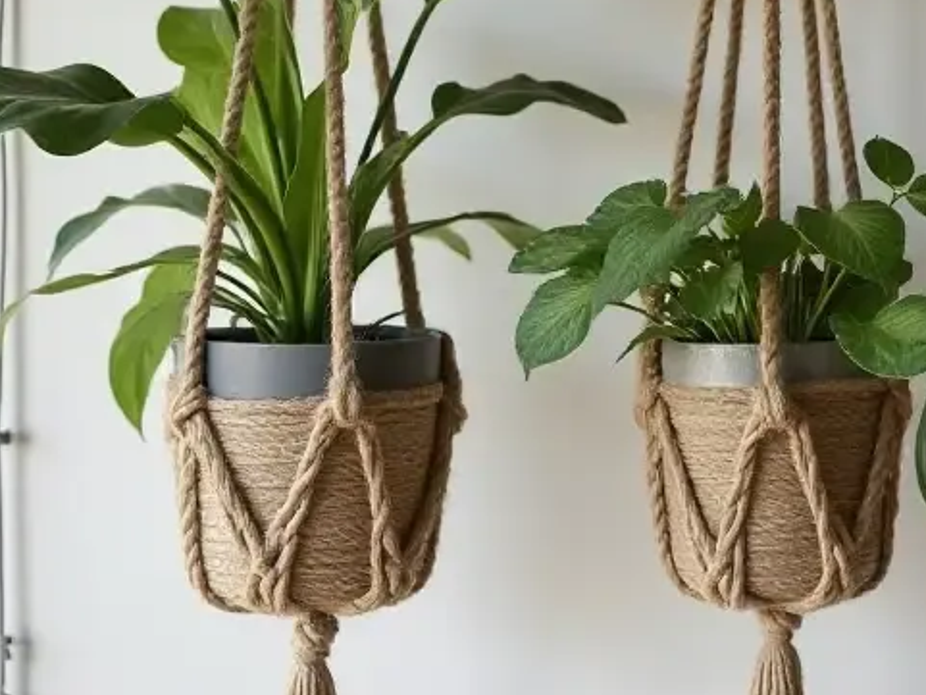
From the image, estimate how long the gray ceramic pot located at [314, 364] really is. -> 0.5 ft end to end.
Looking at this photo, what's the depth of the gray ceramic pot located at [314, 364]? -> 5.2 ft or so.
